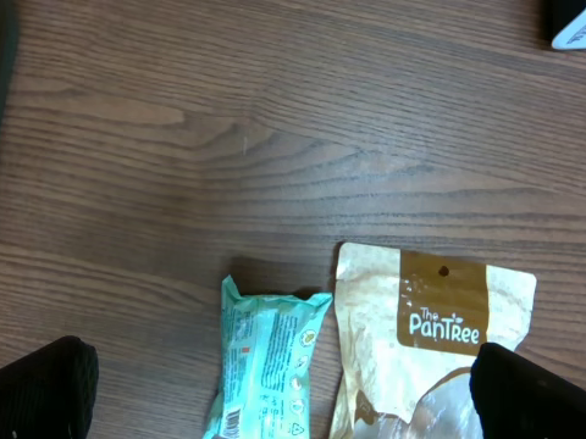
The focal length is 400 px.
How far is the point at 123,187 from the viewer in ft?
0.938

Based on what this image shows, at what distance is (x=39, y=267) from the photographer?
0.938 ft

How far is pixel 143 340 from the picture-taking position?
294mm

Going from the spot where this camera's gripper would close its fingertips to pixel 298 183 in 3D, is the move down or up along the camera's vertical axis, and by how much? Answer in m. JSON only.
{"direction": "up", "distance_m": 0.060}

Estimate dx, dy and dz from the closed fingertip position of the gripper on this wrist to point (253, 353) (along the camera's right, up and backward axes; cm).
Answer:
(-2.3, -5.8, -17.5)

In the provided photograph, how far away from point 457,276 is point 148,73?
26.7cm

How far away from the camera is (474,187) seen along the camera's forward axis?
0.984 feet

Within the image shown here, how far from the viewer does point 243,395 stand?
0.276 meters

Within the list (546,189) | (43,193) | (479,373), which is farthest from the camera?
(546,189)

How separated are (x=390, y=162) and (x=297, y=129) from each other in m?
0.073

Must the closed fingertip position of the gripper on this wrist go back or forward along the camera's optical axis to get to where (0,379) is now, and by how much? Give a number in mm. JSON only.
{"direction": "back", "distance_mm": 27}

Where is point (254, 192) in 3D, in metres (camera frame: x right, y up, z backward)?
(-0.029, 0.020, -0.291)

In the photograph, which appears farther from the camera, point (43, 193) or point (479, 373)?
point (43, 193)

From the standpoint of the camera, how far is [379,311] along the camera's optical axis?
0.273m

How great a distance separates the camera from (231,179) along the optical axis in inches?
11.42

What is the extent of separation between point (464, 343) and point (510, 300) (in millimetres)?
54

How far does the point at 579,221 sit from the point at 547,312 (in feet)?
0.243

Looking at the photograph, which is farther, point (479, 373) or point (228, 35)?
point (228, 35)

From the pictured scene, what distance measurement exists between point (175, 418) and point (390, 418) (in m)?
0.160

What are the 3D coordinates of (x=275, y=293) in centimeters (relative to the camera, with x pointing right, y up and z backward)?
(-1.4, -5.5, -29.7)

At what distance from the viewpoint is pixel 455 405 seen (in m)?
0.274

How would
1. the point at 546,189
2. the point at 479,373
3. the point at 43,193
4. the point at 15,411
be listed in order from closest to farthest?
the point at 15,411, the point at 479,373, the point at 43,193, the point at 546,189

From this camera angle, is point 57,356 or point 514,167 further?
point 514,167

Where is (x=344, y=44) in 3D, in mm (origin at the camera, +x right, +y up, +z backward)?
(37, 127, -289)

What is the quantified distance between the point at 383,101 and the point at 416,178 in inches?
2.43

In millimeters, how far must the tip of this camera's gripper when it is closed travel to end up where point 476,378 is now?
48

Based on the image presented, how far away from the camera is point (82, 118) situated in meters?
0.281
